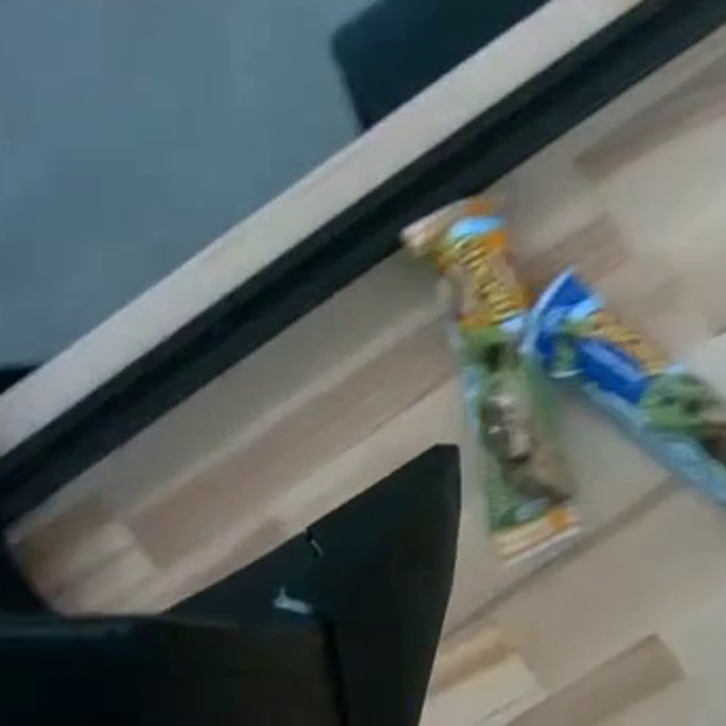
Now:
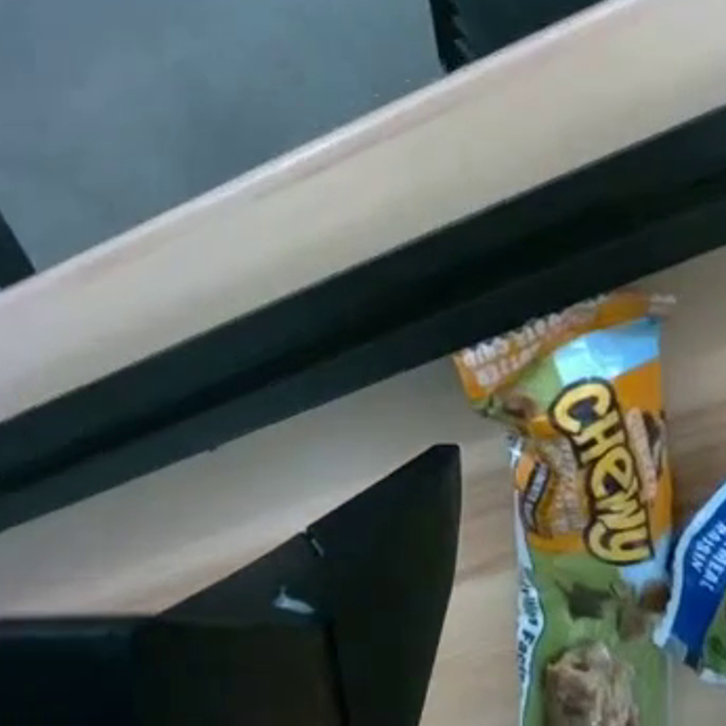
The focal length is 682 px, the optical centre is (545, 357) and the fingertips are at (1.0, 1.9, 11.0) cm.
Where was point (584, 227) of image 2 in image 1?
[451, 168]
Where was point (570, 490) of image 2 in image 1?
[468, 287]
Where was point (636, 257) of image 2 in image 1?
[477, 176]
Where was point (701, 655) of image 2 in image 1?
[552, 361]
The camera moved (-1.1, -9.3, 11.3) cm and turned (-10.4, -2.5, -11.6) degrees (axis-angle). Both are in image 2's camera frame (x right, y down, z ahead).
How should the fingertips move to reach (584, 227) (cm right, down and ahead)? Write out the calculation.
Same point in image 1: (451, 168)
Lens distortion: small
Corrected for the turn = (451, 168) rotated by (10.4, 2.5, 11.6) degrees = (531, 14)
Disparity in y = 14 - 227 = -213 px
Pixels from centre = 14 - 357 = -343 px
Depth = (focal length · move down - pixels from centre · move ahead) / disparity = (682 · (-9.3) - (-343) · 11.3) / (-213) = (-6342.6 - (-3875.9)) / (-213) = -2466.7 / (-213) = 11.6 cm
Right of the camera = (x - centre x) · depth / focal length = (584 - 545) · 11.6 / 682 = 0.7 cm
Down from the camera = (y - centre y) · depth / focal length = (227 - 357) · 11.6 / 682 = -2.2 cm
Offset = (right, down, depth) - fingertips = (0.7, -2.2, 11.6) - (1.0, 1.9, 11.0) = (-0.3, -4.1, 0.6) cm
Is that point where the fingertips would close? no
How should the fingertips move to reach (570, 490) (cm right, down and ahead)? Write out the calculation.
Same point in image 1: (468, 287)
Lens distortion: small
Corrected for the turn = (468, 287) rotated by (10.4, 2.5, 11.6) degrees = (525, 148)
Disparity in y = 148 - 490 = -342 px
Pixels from centre = 148 - 357 = -209 px
Depth = (focal length · move down - pixels from centre · move ahead) / disparity = (682 · (-9.3) - (-209) · 11.3) / (-342) = (-6342.6 - (-2361.7)) / (-342) = -3980.9 / (-342) = 11.6 cm
Right of the camera = (x - centre x) · depth / focal length = (570 - 545) · 11.6 / 682 = 0.4 cm
Down from the camera = (y - centre y) · depth / focal length = (490 - 357) · 11.6 / 682 = 2.3 cm
Offset = (right, down, depth) - fingertips = (0.4, 2.3, 11.6) - (1.0, 1.9, 11.0) = (-0.6, 0.4, 0.6) cm
Is that point where the fingertips would close? yes
